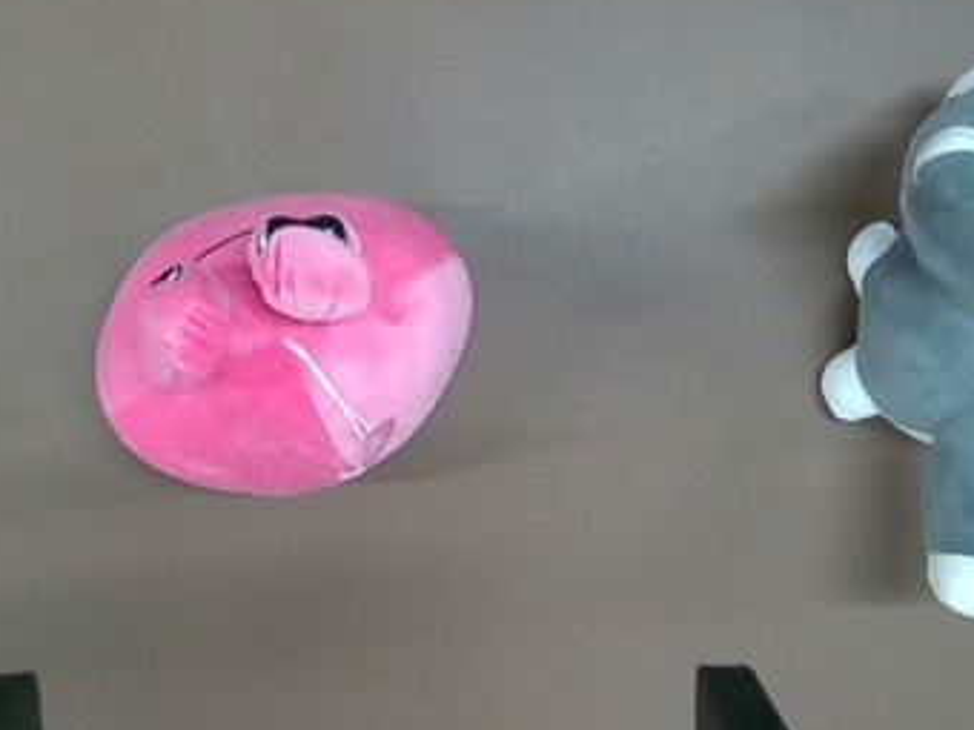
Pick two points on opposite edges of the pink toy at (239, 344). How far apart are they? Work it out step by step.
Physical size ≈ 17.5 cm
Edge pixels: (101, 344), (462, 344)
Size in pixels = 462 - 101 = 361 px
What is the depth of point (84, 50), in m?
0.637
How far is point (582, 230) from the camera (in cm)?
63.5
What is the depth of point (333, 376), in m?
0.496
